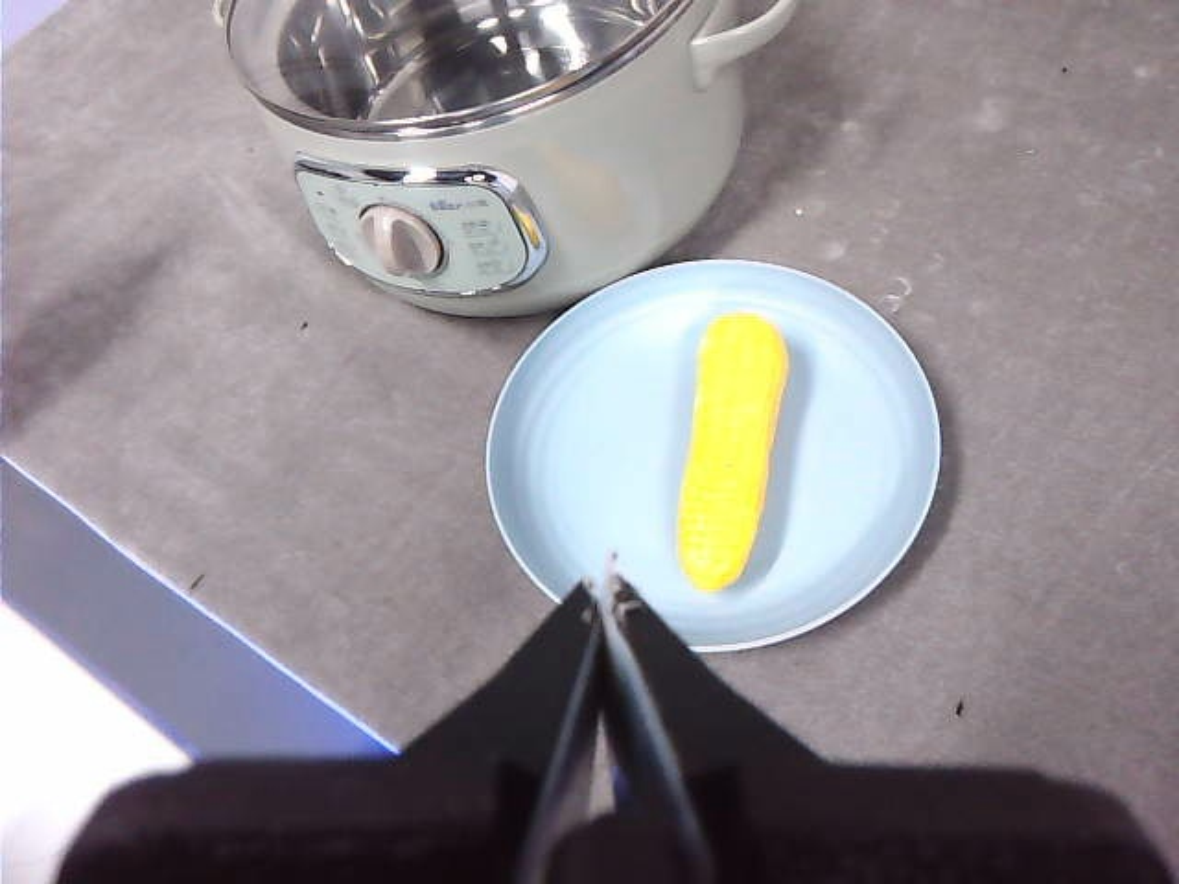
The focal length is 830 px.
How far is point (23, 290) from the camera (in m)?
0.54
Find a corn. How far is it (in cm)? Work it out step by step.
Location: (730, 448)
Edges: (689, 447), (771, 457)
Size in the image = sqrt((771 - 689)**2 + (457 - 447)**2) = 83 px
Physical size ~ 3.5 cm
Depth = focal length * physical size / size in the image = 830 * 3.5 / 83 = 35.0 cm
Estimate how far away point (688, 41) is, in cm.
35.5
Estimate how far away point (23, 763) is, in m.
0.38
